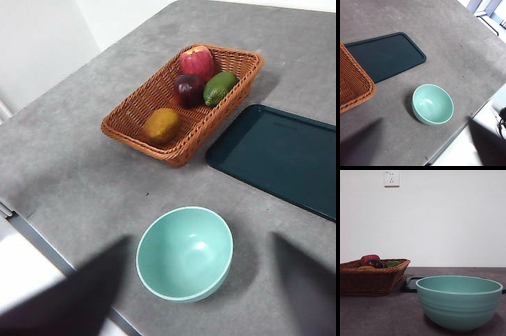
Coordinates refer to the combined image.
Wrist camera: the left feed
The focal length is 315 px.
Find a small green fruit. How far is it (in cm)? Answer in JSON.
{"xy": [220, 86], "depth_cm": 56.5}
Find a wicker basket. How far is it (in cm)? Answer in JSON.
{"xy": [131, 119], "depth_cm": 60.0}
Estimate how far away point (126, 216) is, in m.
0.499
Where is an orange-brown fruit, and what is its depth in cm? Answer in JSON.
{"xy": [161, 125], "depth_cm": 53.3}
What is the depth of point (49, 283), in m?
0.452
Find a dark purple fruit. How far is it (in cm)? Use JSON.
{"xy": [189, 88], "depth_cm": 57.8}
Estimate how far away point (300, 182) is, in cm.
46.4
